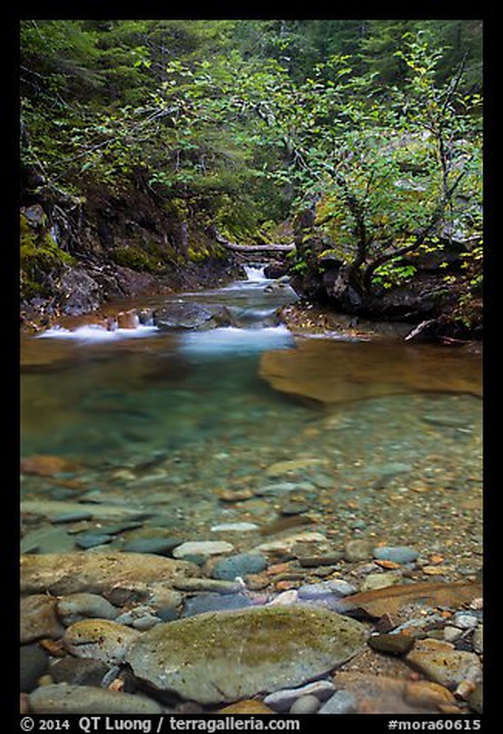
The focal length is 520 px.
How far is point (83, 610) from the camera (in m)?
2.156
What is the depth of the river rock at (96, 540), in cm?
276.2
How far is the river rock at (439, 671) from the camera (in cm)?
177.8
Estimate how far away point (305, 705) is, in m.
1.625
